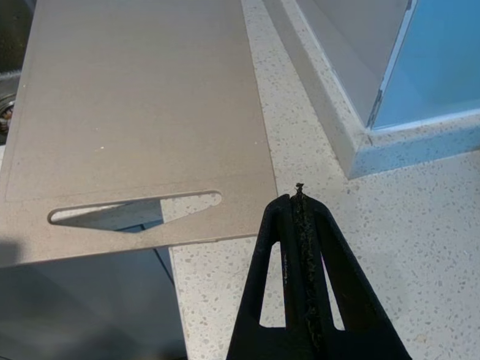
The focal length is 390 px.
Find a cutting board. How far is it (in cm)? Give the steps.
Position in the image: (138, 124)
Edge pixels: (8, 135), (260, 104)
Size in the image = √((260 - 8)² + (135 - 104)²) = 254 px
Physical size ≈ 25.7 cm
Depth = focal length × physical size / size in the image = 390 × 25.7 / 254 = 39.5 cm
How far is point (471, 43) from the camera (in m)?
0.272
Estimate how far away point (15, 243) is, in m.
0.340
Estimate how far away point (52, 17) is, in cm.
47.1
